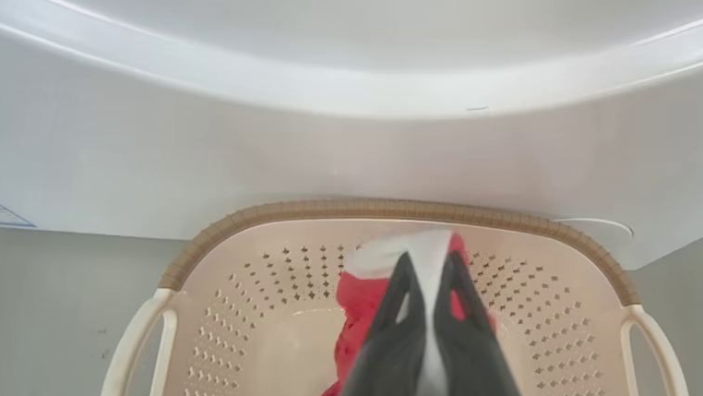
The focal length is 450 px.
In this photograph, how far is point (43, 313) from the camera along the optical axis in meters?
0.39

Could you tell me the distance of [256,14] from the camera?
0.22m

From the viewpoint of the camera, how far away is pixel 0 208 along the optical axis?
38.9 cm

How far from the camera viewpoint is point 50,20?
214 millimetres

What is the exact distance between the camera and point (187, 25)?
222mm

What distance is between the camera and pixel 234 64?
0.23 meters

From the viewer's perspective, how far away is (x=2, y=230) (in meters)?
0.42

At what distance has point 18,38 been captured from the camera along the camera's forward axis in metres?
0.22

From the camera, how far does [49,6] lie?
21.3cm
